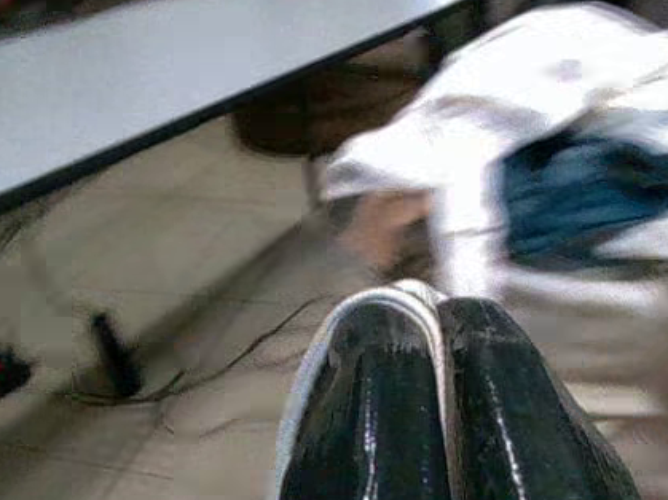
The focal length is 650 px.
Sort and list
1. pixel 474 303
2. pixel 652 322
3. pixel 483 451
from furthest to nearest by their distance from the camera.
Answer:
pixel 652 322, pixel 474 303, pixel 483 451

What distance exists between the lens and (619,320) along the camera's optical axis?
371 mm

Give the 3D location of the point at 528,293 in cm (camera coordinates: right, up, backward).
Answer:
(12.0, -2.7, -39.2)

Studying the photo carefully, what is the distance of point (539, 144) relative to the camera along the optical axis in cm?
42.4

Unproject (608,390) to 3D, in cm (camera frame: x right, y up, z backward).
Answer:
(18.3, -9.4, -41.8)

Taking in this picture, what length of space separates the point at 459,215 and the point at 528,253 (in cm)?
4.9

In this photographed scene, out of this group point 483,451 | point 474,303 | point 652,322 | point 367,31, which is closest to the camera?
point 483,451

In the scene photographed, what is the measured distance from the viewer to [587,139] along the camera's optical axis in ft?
1.320

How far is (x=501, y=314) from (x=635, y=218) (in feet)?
1.039

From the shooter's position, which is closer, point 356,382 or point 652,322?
point 356,382

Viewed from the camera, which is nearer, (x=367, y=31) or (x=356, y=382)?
(x=356, y=382)

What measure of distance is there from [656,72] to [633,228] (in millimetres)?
148

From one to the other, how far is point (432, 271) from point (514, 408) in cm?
35.6

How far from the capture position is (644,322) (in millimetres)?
363

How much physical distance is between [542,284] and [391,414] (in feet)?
1.132

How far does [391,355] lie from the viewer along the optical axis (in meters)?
0.073

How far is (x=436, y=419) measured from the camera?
2.61 inches

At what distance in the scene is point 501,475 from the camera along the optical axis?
6.0 cm

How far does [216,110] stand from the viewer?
0.731m

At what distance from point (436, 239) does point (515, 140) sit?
0.289 feet

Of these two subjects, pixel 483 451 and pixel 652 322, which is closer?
pixel 483 451

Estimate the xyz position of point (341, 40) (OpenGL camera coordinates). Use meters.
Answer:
(0.011, 0.294, -0.910)

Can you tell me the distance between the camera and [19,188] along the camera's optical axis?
59.1 cm
